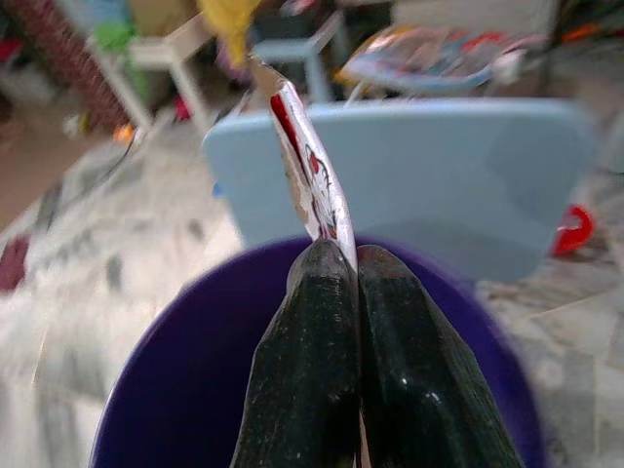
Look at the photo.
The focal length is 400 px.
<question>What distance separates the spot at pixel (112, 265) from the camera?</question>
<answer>That's 126.7 centimeters.</answer>
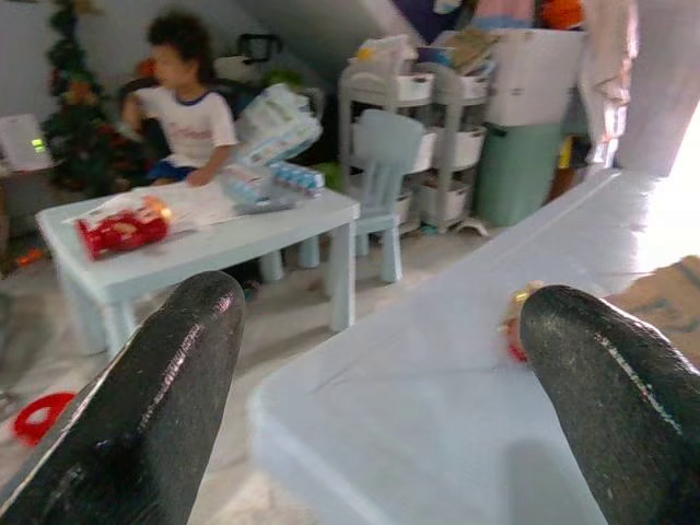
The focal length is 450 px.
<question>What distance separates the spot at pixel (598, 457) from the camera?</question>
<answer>That's 7.5 centimeters.</answer>
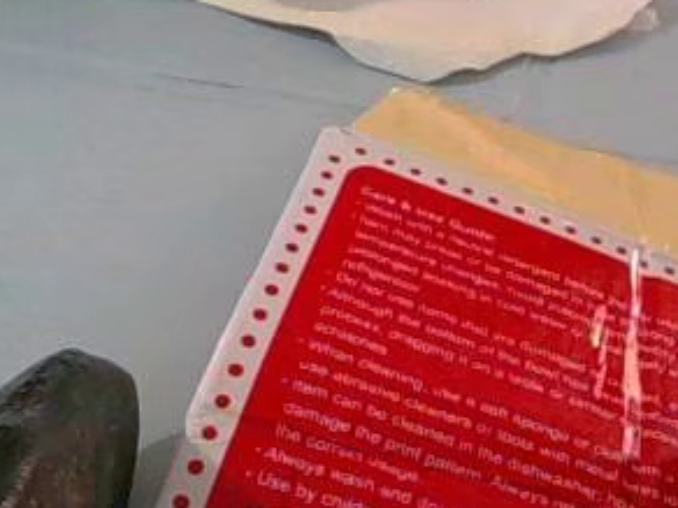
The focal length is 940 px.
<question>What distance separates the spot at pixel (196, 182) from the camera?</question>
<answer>That's 14.2 centimeters.</answer>
